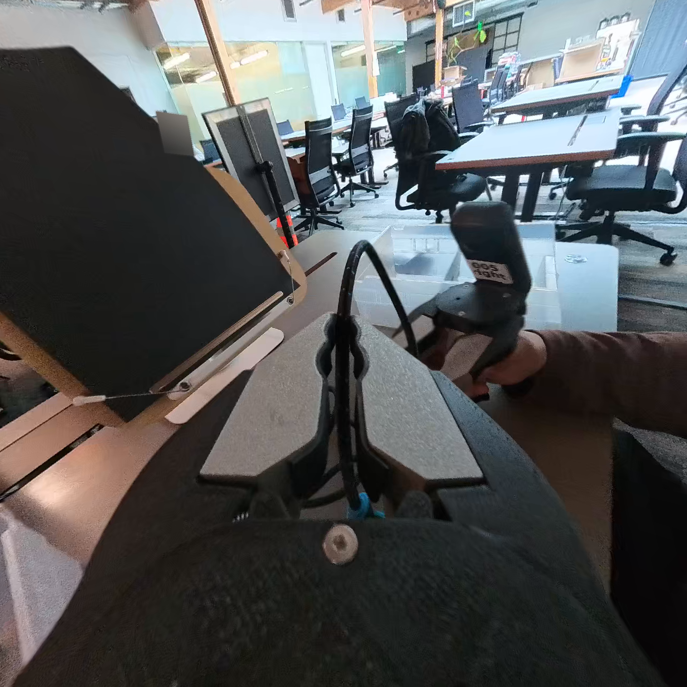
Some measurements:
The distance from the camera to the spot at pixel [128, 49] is 4.9 m.
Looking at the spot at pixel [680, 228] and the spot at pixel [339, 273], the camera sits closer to the spot at pixel [339, 273].
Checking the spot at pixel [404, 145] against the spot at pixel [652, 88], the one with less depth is the spot at pixel [404, 145].
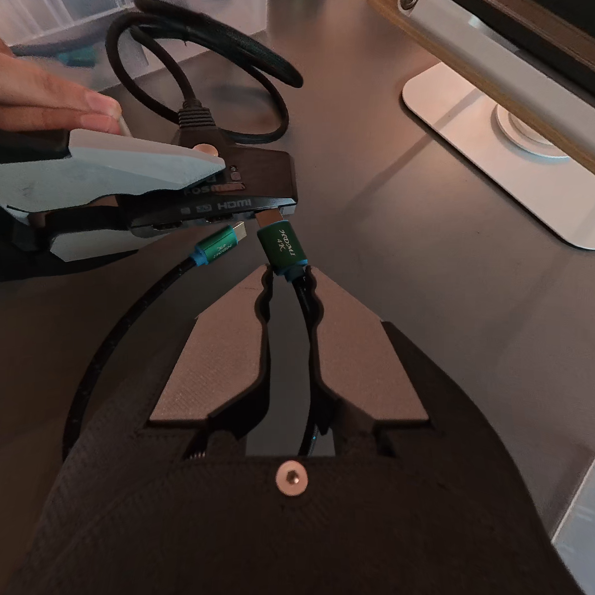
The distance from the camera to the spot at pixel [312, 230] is 0.2 m.
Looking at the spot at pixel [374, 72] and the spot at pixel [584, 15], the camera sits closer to the spot at pixel [584, 15].
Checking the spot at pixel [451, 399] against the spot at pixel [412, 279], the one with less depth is the spot at pixel [451, 399].
